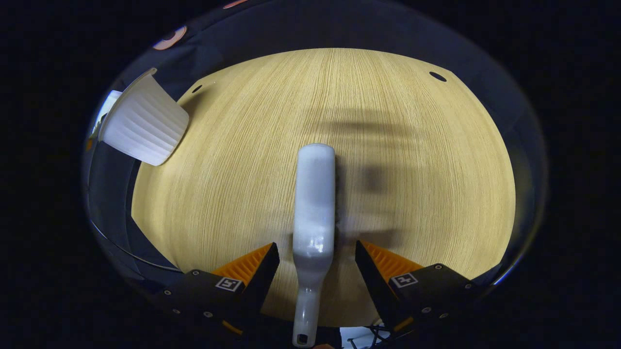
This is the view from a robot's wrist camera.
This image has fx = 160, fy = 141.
viewer distance to the desktop at pixel (388, 145): 178 millimetres
the point at (250, 205) vs the point at (207, 95) nearer camera: the point at (250, 205)
greater camera distance (the point at (351, 92), the point at (278, 278)): the point at (351, 92)
the point at (194, 116) camera range: 272 millimetres
lens-to-point at (265, 243) distance: 161 millimetres
spatial distance the desktop at pixel (388, 145) to the point at (207, 95): 454 millimetres
camera depth of the point at (386, 158): 173 millimetres
